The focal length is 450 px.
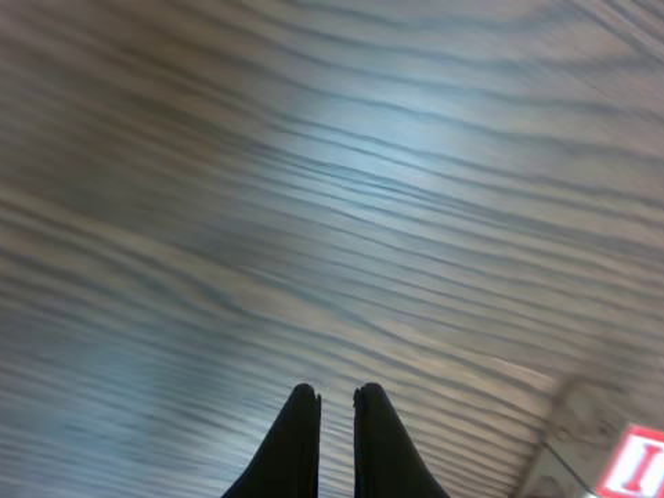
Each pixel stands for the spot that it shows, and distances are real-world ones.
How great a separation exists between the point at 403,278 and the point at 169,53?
0.103 m

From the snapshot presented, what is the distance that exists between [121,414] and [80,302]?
4.2 centimetres

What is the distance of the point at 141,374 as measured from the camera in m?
0.151

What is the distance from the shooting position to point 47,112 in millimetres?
128

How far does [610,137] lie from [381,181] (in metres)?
0.085

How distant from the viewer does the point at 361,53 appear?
138 millimetres

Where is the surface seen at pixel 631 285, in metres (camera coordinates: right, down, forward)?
(0.118, 0.014, 0.175)

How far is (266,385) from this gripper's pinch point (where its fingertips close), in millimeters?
70

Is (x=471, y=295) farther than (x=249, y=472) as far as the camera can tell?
Yes

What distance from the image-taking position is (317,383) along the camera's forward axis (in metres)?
0.163

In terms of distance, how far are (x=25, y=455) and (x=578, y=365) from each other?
0.208 metres

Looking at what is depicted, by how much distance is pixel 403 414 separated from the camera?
0.172m

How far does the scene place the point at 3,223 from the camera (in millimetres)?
133

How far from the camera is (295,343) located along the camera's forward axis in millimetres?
158

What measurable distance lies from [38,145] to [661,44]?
0.204m

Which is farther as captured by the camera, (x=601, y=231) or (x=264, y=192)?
(x=601, y=231)

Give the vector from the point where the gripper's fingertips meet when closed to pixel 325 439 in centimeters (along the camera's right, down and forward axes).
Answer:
(-0.2, 3.8, 7.4)

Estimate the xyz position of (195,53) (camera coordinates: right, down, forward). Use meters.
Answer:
(-0.040, -0.057, 0.131)

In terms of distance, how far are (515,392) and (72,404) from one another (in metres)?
0.163

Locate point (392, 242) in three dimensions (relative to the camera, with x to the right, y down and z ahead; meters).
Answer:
(0.021, -0.002, 0.154)

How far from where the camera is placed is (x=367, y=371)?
0.541 feet

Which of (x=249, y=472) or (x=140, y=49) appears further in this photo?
(x=140, y=49)

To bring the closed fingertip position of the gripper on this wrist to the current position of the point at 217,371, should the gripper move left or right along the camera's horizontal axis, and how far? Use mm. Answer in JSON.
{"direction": "left", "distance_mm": 39}

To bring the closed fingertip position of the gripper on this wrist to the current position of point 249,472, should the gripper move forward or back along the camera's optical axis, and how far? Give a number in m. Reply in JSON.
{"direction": "back", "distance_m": 0.034}

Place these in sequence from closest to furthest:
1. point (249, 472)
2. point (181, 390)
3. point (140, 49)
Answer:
point (249, 472) < point (140, 49) < point (181, 390)

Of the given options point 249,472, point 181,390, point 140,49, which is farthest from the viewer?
point 181,390

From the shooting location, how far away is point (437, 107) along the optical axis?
0.478 ft
